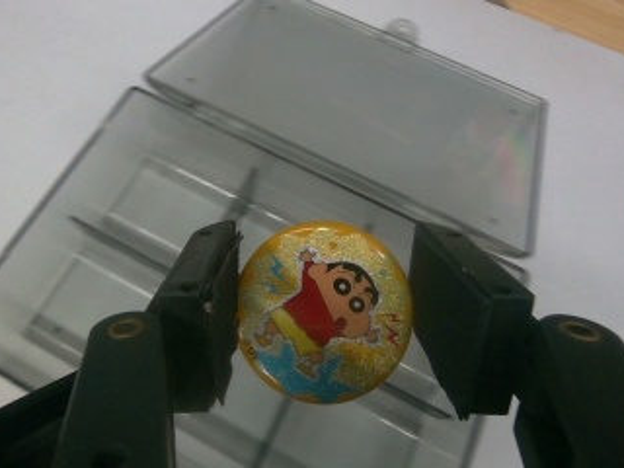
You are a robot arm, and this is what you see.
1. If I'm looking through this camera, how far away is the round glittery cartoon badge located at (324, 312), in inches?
Somewhere near 3 inches.
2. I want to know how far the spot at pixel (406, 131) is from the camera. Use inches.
It's 9 inches away.
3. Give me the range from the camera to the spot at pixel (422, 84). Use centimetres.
Its depth is about 25 centimetres.
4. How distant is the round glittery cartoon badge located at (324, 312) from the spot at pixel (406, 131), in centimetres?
roughly 18 centimetres
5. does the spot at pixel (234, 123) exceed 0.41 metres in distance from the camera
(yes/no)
No
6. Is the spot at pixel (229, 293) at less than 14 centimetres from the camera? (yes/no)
Yes
